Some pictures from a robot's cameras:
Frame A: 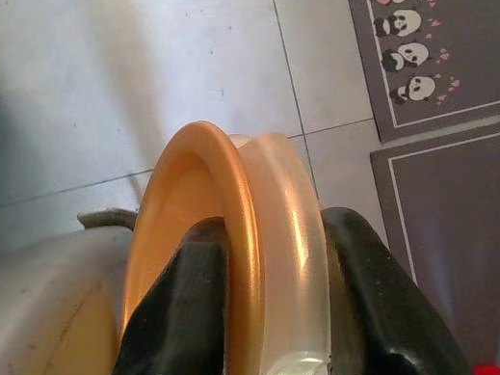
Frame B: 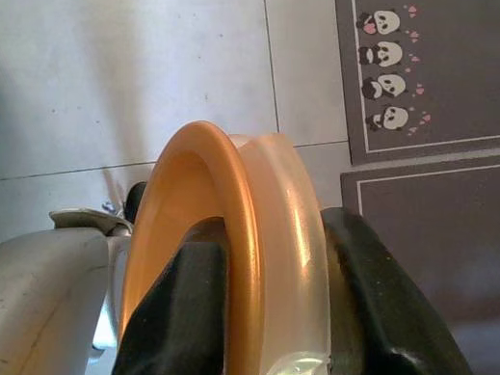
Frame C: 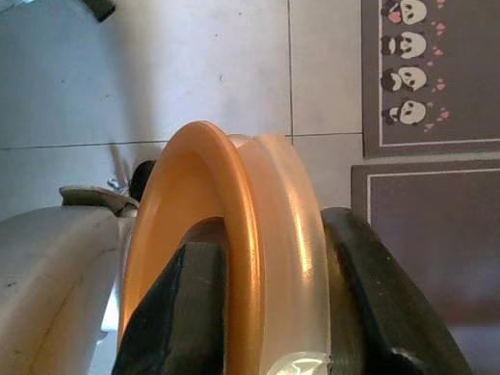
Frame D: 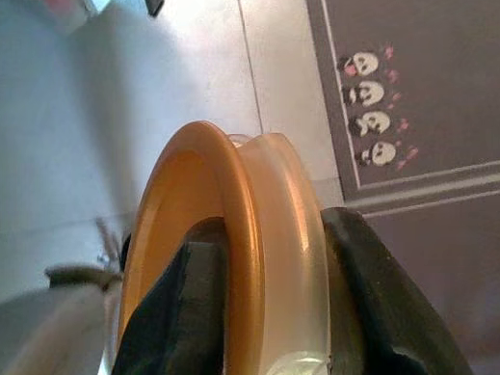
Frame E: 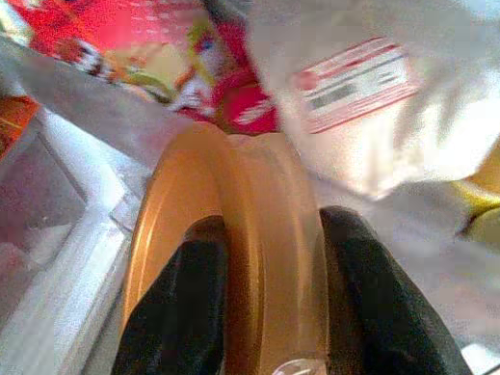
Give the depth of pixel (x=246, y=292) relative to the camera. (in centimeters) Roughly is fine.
7
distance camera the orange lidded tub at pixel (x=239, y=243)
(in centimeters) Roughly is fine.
8
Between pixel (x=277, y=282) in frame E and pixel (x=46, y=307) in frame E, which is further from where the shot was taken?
pixel (x=46, y=307) in frame E
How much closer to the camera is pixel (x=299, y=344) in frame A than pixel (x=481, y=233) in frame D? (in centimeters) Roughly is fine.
58
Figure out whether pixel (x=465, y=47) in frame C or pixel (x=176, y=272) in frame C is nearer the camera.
pixel (x=176, y=272) in frame C
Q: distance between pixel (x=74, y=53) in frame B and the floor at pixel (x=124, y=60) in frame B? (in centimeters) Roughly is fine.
7
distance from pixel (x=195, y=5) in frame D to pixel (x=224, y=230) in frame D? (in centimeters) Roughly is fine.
61
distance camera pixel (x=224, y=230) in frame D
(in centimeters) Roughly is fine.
9
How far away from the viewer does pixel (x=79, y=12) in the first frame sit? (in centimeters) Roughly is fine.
57
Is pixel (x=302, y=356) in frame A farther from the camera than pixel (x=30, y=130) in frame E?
no
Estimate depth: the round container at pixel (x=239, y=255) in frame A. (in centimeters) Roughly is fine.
8
